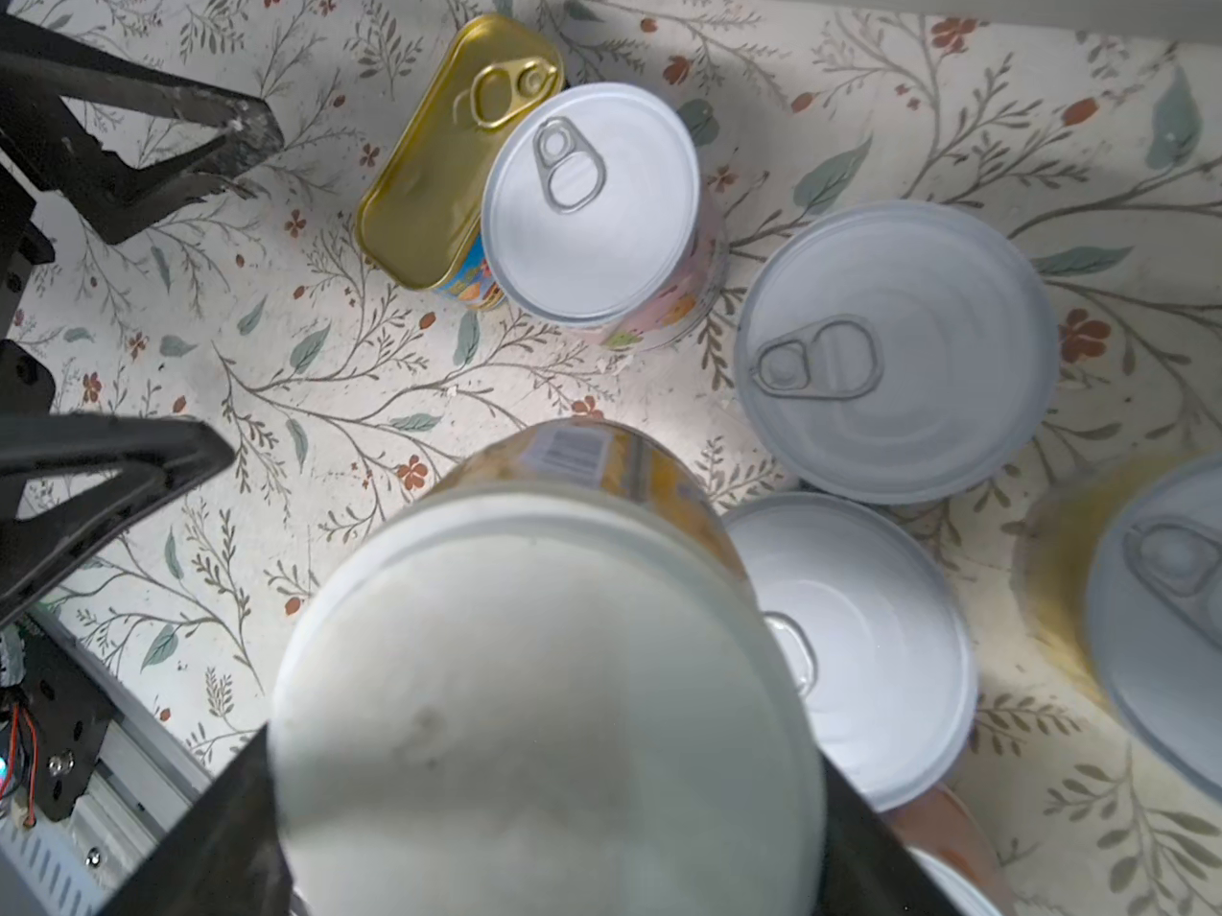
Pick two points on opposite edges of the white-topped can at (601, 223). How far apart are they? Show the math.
Real span ≈ 7.4 cm
Endpoints: (490, 269), (701, 183)
Apparent span = √((701 − 490)² + (269 − 183)²) = 228 px
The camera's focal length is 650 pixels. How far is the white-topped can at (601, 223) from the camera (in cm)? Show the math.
Depth = focal length × real span ÷ apparent span = 650 × 7.4 ÷ 228 = 21.1 cm
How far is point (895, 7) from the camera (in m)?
0.231
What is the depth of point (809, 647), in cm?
17.0
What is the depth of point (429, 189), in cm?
25.4
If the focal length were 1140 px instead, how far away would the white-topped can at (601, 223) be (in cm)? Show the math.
Depth = focal length × real span ÷ apparent span = 1140 × 7.4 ÷ 228 = 37.0 cm
